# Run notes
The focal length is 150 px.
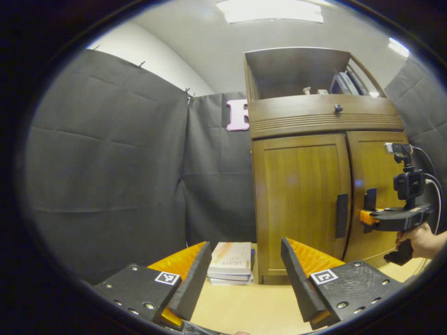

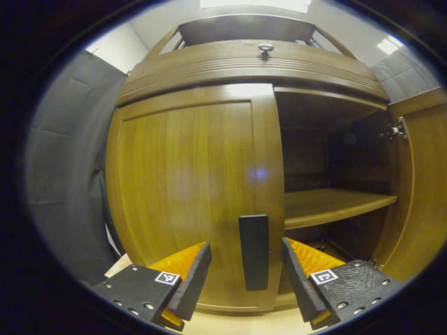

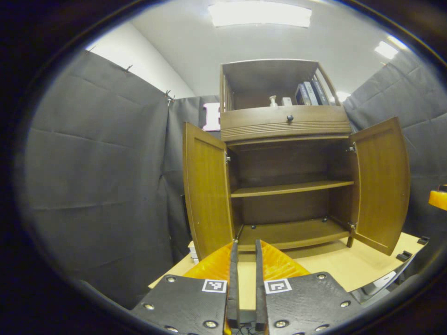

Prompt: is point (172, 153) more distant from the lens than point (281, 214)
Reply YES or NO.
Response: YES

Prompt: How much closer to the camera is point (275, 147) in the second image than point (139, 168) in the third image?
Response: 61.1 centimeters

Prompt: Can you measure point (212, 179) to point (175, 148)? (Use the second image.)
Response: about 2.3 centimeters

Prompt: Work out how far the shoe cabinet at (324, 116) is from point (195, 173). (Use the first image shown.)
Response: about 26.5 centimeters

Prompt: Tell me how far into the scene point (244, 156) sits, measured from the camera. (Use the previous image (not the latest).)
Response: about 6.0 centimeters

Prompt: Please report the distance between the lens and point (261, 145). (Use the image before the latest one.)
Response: about 5.9 centimeters

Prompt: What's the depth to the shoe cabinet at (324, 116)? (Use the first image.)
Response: about 10.5 centimeters

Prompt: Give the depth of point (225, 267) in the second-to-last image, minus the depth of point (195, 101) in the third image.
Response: -78.3 centimeters

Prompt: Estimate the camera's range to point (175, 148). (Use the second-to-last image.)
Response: about 6.4 centimeters

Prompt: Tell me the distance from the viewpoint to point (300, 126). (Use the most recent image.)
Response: about 31.9 centimeters

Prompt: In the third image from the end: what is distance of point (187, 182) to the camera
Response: about 31.5 centimeters

